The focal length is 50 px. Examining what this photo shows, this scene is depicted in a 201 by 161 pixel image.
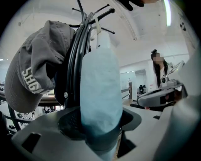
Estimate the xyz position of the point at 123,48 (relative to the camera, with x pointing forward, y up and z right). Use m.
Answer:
(2.277, 1.898, 1.321)

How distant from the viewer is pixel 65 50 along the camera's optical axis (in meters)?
0.079

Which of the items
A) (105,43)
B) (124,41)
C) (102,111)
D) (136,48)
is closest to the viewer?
(102,111)

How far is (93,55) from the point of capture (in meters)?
0.075

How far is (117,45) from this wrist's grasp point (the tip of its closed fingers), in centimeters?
351.4

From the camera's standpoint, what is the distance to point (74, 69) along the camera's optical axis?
9.5cm

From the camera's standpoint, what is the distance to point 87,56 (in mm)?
79

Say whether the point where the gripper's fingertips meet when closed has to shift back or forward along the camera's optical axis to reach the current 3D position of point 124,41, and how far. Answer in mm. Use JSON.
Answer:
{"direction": "forward", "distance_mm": 2046}

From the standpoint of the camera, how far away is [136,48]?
1821 mm

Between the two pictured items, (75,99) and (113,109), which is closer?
(113,109)

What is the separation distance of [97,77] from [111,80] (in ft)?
0.072

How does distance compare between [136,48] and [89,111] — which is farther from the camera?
[136,48]

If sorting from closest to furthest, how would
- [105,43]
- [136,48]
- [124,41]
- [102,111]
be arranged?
1. [102,111]
2. [105,43]
3. [136,48]
4. [124,41]

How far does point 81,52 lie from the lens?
4.42 inches

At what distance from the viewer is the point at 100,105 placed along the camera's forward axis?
0.204ft

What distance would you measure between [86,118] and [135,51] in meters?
3.021

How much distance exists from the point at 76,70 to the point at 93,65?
0.050 metres

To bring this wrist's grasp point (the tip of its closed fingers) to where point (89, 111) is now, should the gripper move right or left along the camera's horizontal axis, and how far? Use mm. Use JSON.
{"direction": "left", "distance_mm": 24}

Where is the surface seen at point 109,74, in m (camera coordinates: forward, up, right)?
(0.071, 0.011, 0.014)

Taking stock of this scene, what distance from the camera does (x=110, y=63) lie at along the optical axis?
7.2 centimetres

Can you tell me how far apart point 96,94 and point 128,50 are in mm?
3055

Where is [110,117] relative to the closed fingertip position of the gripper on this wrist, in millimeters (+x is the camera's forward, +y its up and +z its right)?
(-53, 1, 6)

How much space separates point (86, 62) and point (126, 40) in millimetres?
3448

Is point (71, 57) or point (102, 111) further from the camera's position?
point (71, 57)

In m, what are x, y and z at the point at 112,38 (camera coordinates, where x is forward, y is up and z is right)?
(2.121, 2.416, 0.707)

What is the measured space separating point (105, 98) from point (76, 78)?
7.4cm

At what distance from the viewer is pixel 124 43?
2.215 metres
